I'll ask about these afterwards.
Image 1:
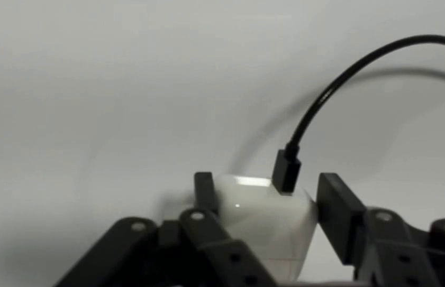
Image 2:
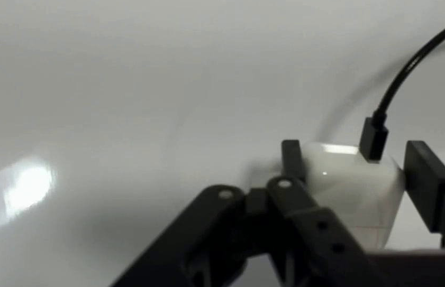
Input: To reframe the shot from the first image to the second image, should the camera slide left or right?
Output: Left
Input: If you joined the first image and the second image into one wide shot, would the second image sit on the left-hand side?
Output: Yes
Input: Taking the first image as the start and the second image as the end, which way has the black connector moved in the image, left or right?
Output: Right
